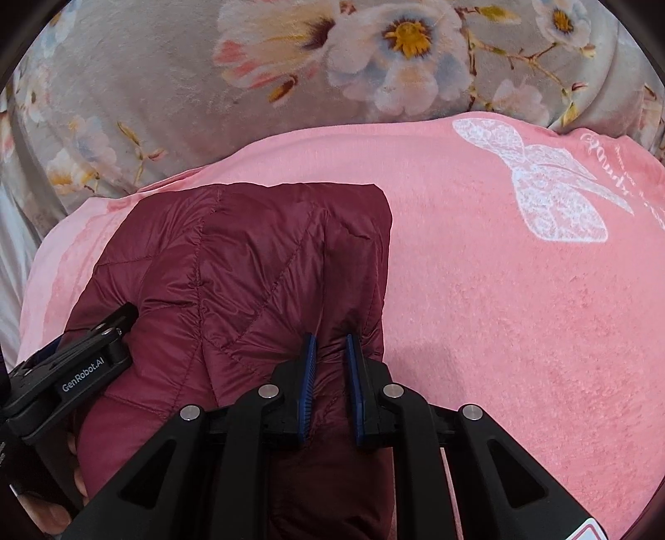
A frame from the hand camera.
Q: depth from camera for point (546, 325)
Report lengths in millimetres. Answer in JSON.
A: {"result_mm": 111}
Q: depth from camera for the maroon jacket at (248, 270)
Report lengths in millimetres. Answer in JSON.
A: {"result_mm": 114}
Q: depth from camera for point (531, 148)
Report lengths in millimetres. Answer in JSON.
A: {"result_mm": 242}
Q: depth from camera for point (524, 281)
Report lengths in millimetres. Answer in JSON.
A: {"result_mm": 135}
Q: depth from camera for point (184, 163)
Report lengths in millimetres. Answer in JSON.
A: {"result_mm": 366}
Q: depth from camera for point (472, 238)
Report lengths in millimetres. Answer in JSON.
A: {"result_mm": 168}
